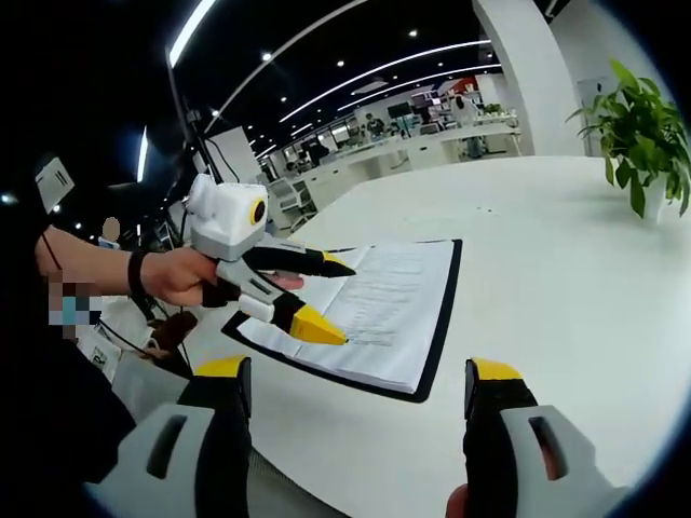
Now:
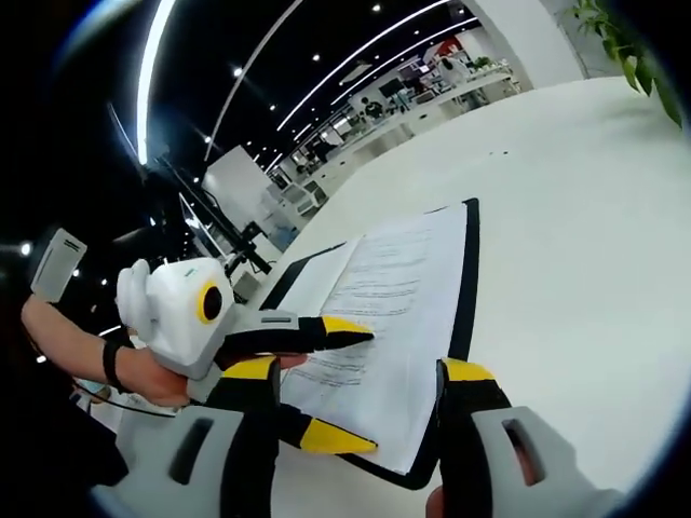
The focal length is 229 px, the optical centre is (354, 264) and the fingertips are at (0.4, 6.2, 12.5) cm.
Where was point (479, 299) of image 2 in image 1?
[451, 323]
